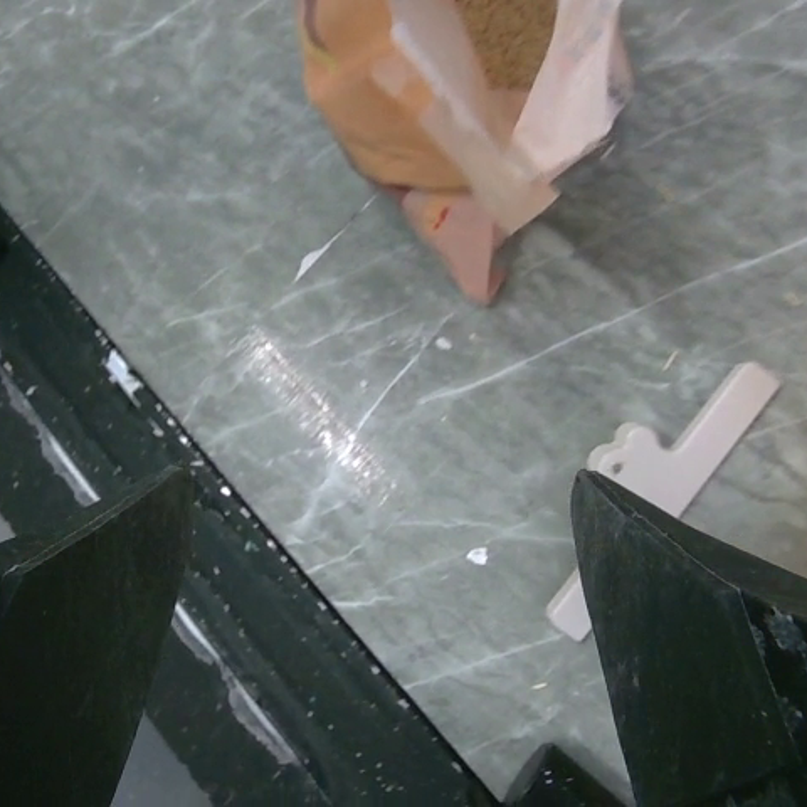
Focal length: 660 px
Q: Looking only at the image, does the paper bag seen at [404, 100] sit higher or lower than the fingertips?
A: higher
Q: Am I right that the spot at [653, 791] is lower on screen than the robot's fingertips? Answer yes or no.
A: yes
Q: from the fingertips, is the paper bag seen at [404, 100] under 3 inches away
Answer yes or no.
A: no
